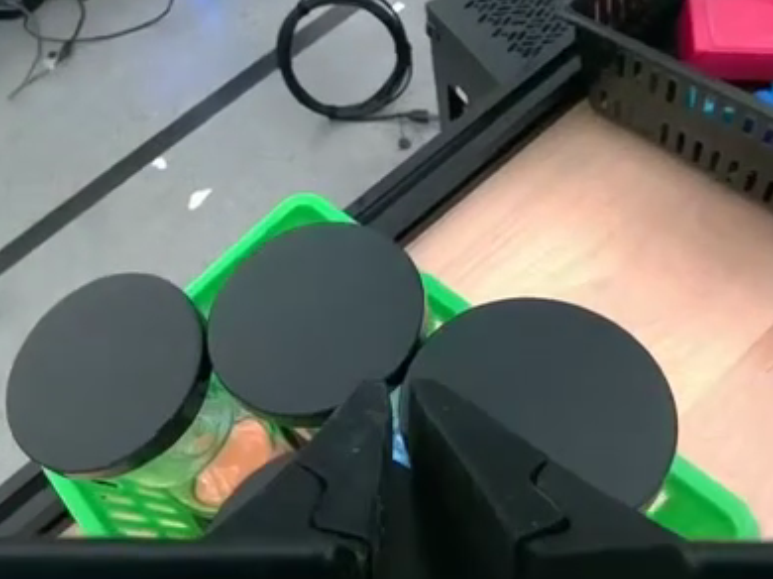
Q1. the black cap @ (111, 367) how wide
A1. 4.6 centimeters

